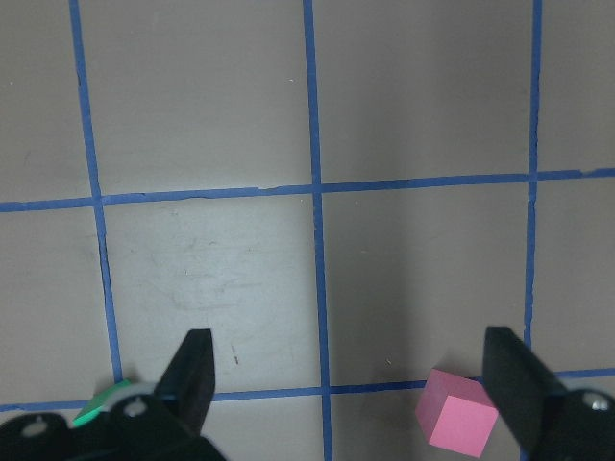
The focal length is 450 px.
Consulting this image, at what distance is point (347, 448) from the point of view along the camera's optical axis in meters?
0.535

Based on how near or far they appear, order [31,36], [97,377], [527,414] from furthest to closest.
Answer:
[97,377] → [31,36] → [527,414]

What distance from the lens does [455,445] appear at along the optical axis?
471 mm

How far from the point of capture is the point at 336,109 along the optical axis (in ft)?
1.560

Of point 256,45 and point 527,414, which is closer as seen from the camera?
point 527,414

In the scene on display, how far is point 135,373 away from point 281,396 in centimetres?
16.8

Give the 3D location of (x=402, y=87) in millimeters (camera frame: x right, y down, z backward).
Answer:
(92, -149, -475)

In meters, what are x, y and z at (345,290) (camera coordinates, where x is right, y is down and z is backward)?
(0.034, 0.070, -0.506)

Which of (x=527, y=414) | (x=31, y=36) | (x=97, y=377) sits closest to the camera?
(x=527, y=414)

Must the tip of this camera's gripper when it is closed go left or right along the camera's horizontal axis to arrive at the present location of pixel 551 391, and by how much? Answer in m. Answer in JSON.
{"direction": "right", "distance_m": 0.045}

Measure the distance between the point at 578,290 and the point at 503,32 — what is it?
0.300 metres

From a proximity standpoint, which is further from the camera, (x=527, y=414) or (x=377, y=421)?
(x=377, y=421)

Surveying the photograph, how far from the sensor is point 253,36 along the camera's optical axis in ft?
1.514

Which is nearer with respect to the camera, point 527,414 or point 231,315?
point 527,414

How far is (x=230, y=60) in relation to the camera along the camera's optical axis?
0.464m

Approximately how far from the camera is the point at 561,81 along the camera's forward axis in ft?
1.573

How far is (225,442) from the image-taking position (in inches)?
20.83

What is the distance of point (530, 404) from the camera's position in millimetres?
111

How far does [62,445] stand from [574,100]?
544mm

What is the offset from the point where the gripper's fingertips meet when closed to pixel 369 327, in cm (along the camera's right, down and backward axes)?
(5.1, 7.4, -35.4)

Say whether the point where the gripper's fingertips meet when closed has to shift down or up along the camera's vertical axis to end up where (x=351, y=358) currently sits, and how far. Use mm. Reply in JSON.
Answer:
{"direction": "down", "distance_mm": 111}

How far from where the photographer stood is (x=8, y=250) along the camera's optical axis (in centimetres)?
48.5

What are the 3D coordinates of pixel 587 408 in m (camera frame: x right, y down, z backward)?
(0.058, 0.038, -0.095)

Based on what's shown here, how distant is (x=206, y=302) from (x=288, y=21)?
1.025 feet

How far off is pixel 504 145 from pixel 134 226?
410mm

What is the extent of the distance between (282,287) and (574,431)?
1.393 ft

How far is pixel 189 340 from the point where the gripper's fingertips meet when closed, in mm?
55
